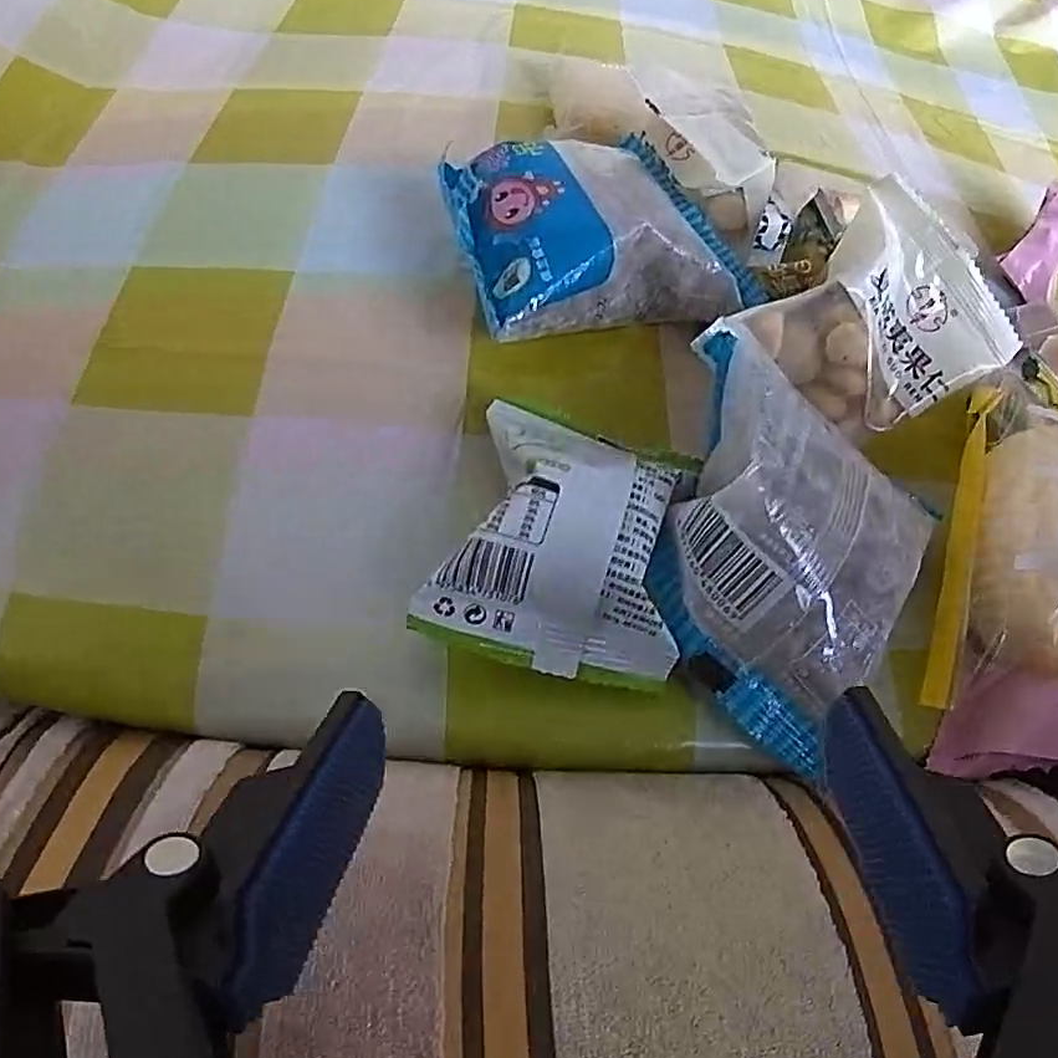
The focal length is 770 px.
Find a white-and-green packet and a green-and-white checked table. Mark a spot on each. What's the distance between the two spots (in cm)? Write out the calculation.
White-and-green packet: pixel (555, 553), depth ≈ 15.6 cm
Green-and-white checked table: pixel (107, 179), depth ≈ 21.5 cm
Gap across the image ≈ 21.3 cm
Depth gap = 21.5 - 15.6 = 5.9 cm
Total distance = sqrt(gap across the image^2 + depth gap^2) = sqrt(21.3^2 + 5.9^2) = 22.1 cm
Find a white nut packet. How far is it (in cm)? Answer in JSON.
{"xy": [904, 317], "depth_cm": 19.9}
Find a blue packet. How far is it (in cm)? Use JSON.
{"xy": [555, 243], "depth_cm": 18.5}
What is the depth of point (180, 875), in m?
0.065
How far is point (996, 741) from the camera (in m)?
0.171
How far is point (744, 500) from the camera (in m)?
0.151
